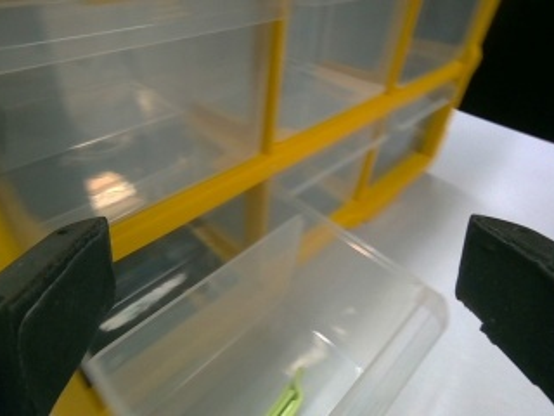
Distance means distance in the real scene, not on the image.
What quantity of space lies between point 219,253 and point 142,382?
11.2cm

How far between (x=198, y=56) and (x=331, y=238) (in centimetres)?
10.0

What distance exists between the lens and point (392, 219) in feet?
1.13

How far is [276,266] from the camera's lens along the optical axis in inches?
7.99

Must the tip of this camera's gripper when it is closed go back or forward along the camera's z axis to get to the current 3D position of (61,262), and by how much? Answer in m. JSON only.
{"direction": "back", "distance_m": 0.047}

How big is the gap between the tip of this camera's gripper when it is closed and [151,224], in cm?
6.3

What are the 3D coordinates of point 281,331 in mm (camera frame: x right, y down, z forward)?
(2, 81, 246)

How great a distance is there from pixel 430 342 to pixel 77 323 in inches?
4.95

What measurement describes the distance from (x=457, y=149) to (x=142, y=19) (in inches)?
16.49

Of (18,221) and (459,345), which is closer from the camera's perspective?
(18,221)

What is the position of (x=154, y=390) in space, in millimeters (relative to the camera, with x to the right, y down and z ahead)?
(-61, 91, 183)

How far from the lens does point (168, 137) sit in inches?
5.76

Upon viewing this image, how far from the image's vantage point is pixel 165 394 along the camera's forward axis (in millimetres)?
198

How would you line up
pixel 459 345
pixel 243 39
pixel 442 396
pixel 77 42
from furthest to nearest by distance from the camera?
pixel 459 345 > pixel 442 396 > pixel 243 39 > pixel 77 42

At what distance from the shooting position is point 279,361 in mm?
231

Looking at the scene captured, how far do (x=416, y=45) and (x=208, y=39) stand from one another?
0.18 metres

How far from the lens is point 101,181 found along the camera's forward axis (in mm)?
133

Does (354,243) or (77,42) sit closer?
(77,42)

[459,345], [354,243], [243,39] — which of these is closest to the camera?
[243,39]

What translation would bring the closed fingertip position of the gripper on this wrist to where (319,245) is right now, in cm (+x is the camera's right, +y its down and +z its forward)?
(2.0, 1.1, 7.7)

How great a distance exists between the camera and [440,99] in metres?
0.33

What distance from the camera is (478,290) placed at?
9.0 cm

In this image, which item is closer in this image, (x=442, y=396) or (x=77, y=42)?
(x=77, y=42)

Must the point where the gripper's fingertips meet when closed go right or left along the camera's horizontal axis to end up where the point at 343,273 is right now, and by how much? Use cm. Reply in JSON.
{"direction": "right", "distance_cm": 3.2}

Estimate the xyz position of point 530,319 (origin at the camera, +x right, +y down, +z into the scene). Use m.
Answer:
(0.049, 0.022, 0.077)

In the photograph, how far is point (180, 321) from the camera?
157 mm

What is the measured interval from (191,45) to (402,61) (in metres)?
0.17
